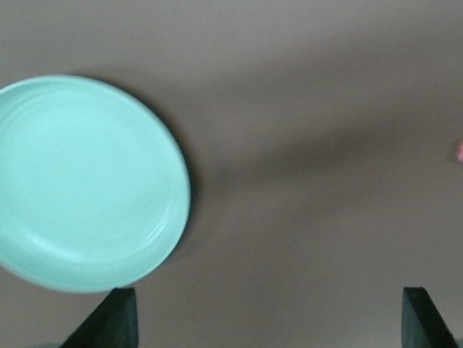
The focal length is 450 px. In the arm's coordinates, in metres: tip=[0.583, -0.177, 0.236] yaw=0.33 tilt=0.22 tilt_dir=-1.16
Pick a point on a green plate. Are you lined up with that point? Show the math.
Green plate: at (69, 177)
Spot straight below the gripper: (281, 116)
Error right in the picture ≈ -0.190 m
Error up in the picture ≈ -0.049 m
Picture right, in the arm's axes = (cos(yaw), sin(yaw)) = (cos(0.33), sin(0.33)) = (0.946, 0.324)
Picture up, in the arm's axes = (-sin(yaw), cos(yaw)) = (-0.324, 0.946)
Move = error right * picture right + error up * picture up = -0.190 * (0.946, 0.324) + (-0.049) * (-0.324, 0.946) = (-0.164, -0.108) m
Target = tip + move = (0.583, -0.177) + (-0.164, -0.108) = (0.419, -0.285) m
Distance to move = sqrt((-0.164)^2 + (-0.108)^2) = 0.196 m
Lined up (within 0.02 m)? 0.196 >= 0.02, so no
